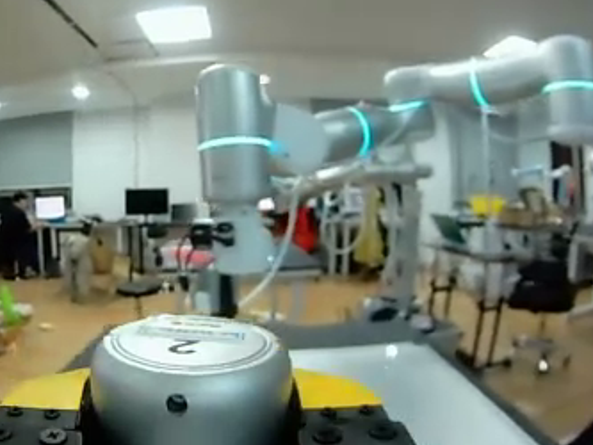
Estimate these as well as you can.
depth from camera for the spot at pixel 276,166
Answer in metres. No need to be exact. 0.5
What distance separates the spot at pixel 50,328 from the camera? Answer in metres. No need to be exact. 2.5
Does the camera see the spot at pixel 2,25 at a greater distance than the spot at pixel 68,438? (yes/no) yes
